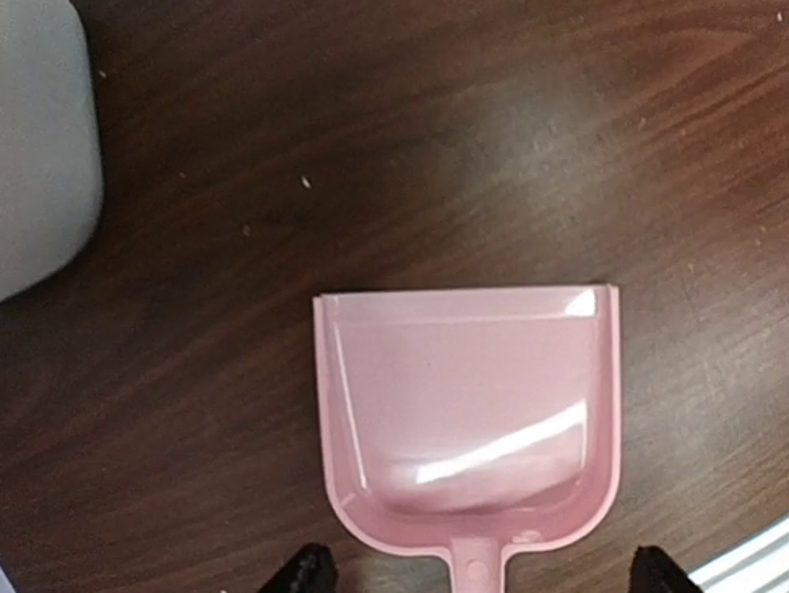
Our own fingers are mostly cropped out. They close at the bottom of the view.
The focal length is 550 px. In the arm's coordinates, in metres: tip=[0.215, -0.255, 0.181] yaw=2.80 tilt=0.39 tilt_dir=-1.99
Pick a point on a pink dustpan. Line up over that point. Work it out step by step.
Pink dustpan: pixel (463, 406)
Where the gripper would land: (471, 388)
Gap right in the image ≈ -0.004 m
Gap up in the image ≈ -0.010 m
Image right, in the arm's axes = (cos(yaw), sin(yaw)) = (cos(2.80), sin(2.80)) = (-0.942, 0.335)
Image up, in the arm's axes = (-sin(yaw), cos(yaw)) = (-0.335, -0.942)
Move = gap right × image right + gap up × image up = -0.004 × (-0.942, 0.335) + (-0.010) × (-0.335, -0.942) = (0.007, 0.008) m
New position = tip + move = (0.215, -0.255) + (0.007, 0.008) = (0.222, -0.247) m
Distance to move = √(0.007² + 0.008²) = 0.011 m
Lined up already (within 0.02 m)? 0.011 < 0.02, so yes
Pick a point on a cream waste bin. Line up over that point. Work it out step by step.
Cream waste bin: pixel (8, 148)
Where the gripper would land: (471, 388)
Gap right in the image ≈ -0.200 m
Gap up in the image ≈ 0.112 m
Image right, in the arm's axes = (cos(yaw), sin(yaw)) = (cos(2.80), sin(2.80)) = (-0.942, 0.335)
Image up, in the arm's axes = (-sin(yaw), cos(yaw)) = (-0.335, -0.942)
Move = gap right × image right + gap up × image up = -0.200 × (-0.942, 0.335) + 0.112 × (-0.335, -0.942) = (0.151, -0.173) m
New position = tip + move = (0.215, -0.255) + (0.151, -0.173) = (0.366, -0.428) m
Distance to move = √(0.151² + (-0.173)²) = 0.230 m
Lined up already (within 0.02 m)? 0.230 ≥ 0.02, so no
